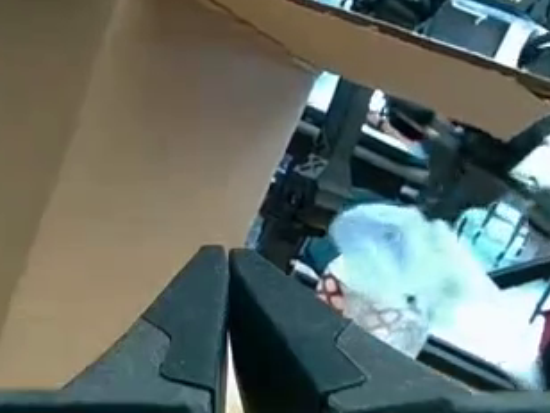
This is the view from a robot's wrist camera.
Operator: At what distance from the camera does pixel (25, 272) appear? No need to be exact. Reply in plain English.
Robot: Approximately 220 millimeters.
Operator: Please tell me the depth of pixel (109, 4) as seen from the camera. No need to be exact. Reply in plain English.
Robot: I'd estimate 195 millimeters.
Operator: Is the gap between the camera and pixel (263, 235) smaller than 540 millimeters? Reply YES or NO.
Robot: NO
Operator: Range to pixel (334, 174)? No need to be exact. Reply in plain English.
Robot: Close to 728 millimeters.
